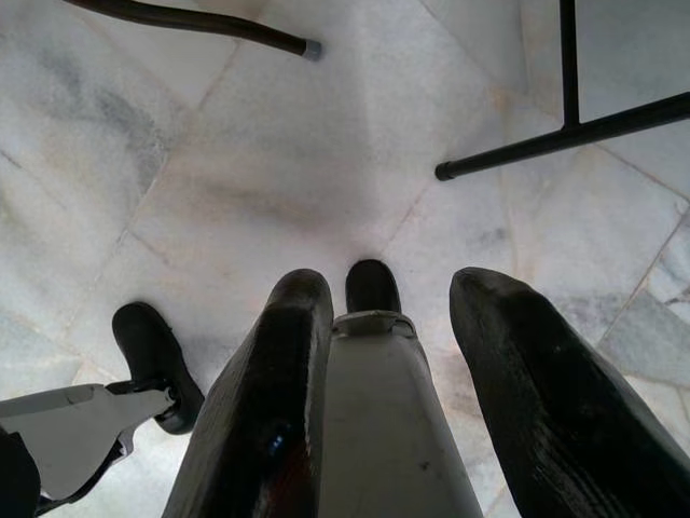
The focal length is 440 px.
| the marble floor at [268, 161] distance to camera | 609 millimeters |
| sensor-to-point at [418, 101] distance | 601 millimeters |
| range to the point at [616, 358] | 615 millimeters |
| depth reading for the point at [636, 205] | 603 millimeters |
